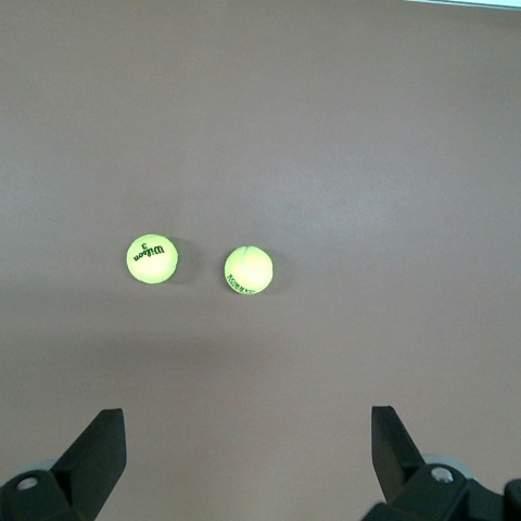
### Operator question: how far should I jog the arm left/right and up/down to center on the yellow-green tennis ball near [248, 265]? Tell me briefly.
Approximately 0.9 in to the left and 0.4 in up.

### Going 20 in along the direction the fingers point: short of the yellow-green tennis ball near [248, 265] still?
nope

